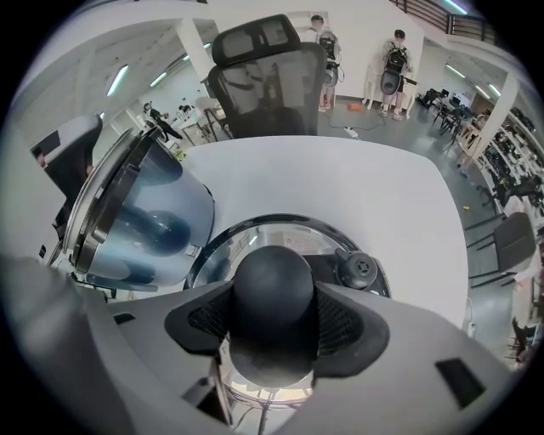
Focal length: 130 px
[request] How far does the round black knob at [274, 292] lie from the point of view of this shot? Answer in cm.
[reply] Roughly 8.8 cm from the viewpoint.
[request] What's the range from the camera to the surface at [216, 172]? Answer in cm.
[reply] Maybe 31.8 cm.
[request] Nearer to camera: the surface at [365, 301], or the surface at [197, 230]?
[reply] The surface at [365, 301] is the nearer one.
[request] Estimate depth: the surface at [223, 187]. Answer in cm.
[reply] Approximately 28.5 cm.
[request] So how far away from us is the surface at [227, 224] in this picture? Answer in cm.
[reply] Roughly 23.7 cm from the viewpoint.
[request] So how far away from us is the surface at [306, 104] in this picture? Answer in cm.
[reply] The surface at [306, 104] sits about 43.0 cm away.
